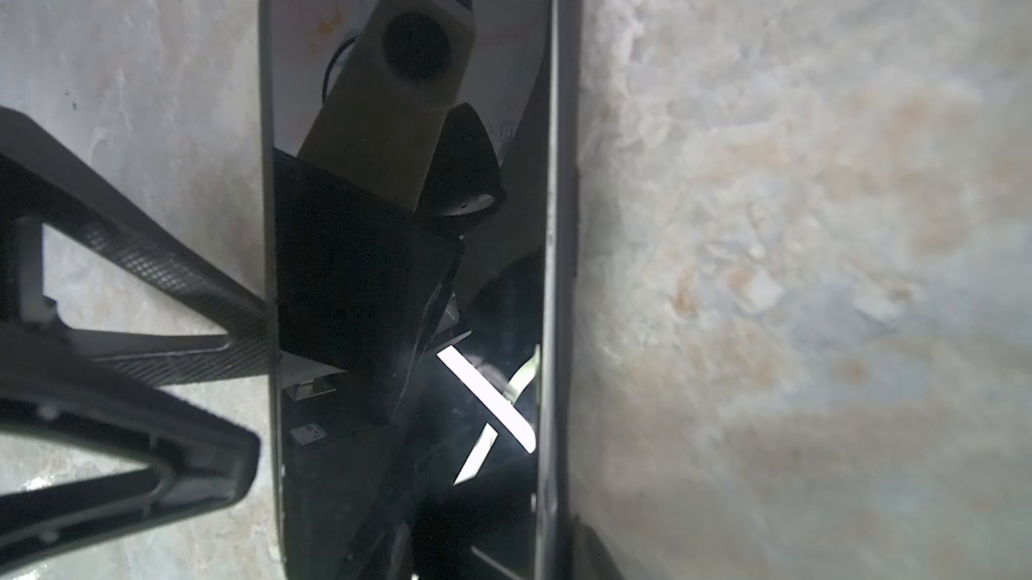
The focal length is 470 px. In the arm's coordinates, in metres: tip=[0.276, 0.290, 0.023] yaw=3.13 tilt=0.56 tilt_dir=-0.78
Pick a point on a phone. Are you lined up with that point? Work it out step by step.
Phone: at (401, 213)
Going straight down, the gripper lands at: (484, 551)
Gap right in the picture ≈ -0.016 m
Gap up in the picture ≈ 0.064 m
Picture right, in the arm's axes = (cos(yaw), sin(yaw)) = (cos(3.13), sin(3.13)) = (-1.000, 0.012)
Picture up, in the arm's axes = (-sin(yaw), cos(yaw)) = (-0.012, -1.000)
Move = gap right × picture right + gap up × picture up = -0.016 × (-1.000, 0.012) + 0.064 × (-0.012, -1.000) = (0.015, -0.064) m
Target = tip + move = (0.276, 0.290) + (0.015, -0.064) = (0.291, 0.226) m
Length of the move = √(0.015² + (-0.064)²) = 0.066 m
Lined up (within 0.02 m)? 0.066 ≥ 0.02, so no
